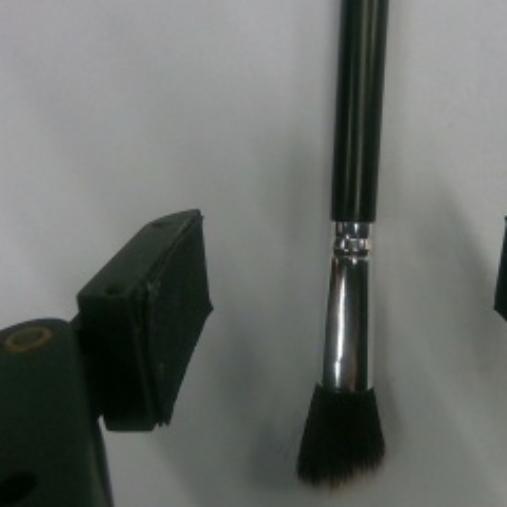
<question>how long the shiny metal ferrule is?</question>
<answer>Approximately 44 mm.</answer>
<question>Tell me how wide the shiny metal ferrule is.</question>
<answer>Best guess: 11 mm.</answer>
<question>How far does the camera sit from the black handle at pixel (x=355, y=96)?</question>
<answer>The camera is 111 mm from the black handle at pixel (x=355, y=96).</answer>
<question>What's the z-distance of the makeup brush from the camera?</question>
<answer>It's about 122 mm away.</answer>
